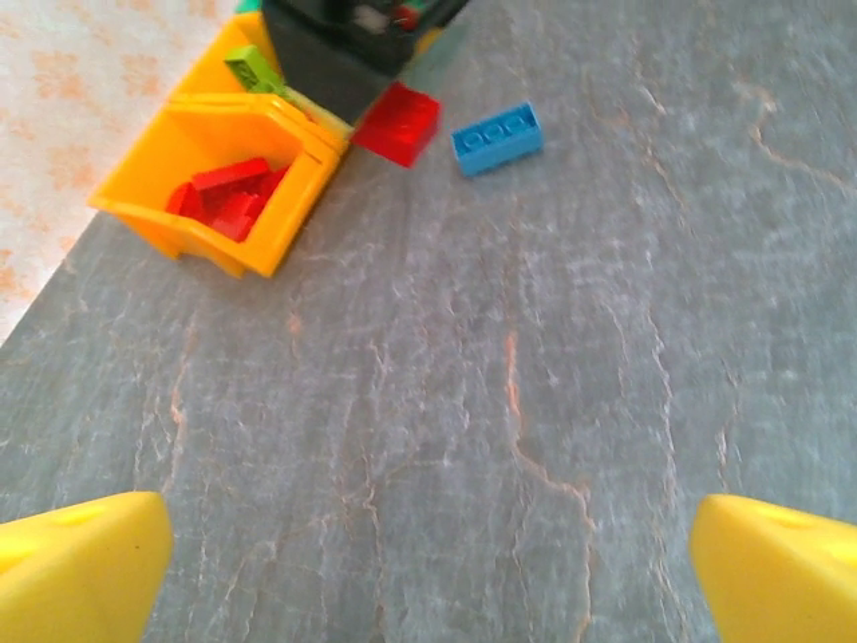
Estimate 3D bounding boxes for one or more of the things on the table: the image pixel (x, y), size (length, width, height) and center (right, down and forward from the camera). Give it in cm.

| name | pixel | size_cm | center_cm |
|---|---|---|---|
| blue toy brick | [514, 133] | [6.4, 3.8, 2.3] | [5.3, -13.4, 39.9] |

